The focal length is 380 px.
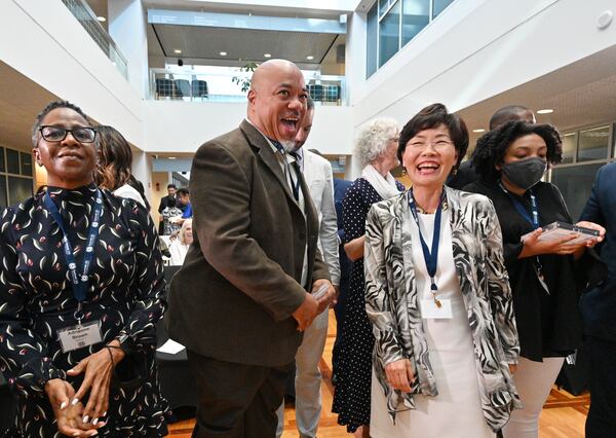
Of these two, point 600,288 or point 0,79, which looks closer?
point 600,288

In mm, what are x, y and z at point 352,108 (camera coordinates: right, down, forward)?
(1314, -3246, 11102)

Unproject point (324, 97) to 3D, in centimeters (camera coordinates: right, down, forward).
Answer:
(50, -361, 1120)

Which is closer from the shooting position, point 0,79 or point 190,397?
point 190,397

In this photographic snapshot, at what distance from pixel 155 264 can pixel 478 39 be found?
5822 mm

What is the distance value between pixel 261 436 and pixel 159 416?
0.38 metres

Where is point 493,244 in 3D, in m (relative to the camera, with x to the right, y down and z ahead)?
(0.66, 0.09, 1.35)

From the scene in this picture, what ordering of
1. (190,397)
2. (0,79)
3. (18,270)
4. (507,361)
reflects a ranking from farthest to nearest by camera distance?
(0,79), (190,397), (507,361), (18,270)

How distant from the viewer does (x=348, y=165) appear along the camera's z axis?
37.2 ft

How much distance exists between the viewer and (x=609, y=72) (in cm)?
411

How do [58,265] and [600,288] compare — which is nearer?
[58,265]

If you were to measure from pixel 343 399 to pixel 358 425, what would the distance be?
140 mm

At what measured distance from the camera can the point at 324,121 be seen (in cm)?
1099

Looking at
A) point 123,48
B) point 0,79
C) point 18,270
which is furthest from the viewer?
point 123,48

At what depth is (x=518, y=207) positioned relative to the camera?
5.36 ft

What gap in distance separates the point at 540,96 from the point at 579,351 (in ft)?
13.3

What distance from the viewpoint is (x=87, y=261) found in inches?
46.0

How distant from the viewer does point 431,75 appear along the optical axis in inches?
272

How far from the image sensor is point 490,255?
1352 millimetres

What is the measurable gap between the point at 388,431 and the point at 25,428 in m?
1.18

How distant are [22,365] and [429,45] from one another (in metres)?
7.58

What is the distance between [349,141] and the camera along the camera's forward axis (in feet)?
36.6

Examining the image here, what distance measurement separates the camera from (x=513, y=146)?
1.61m
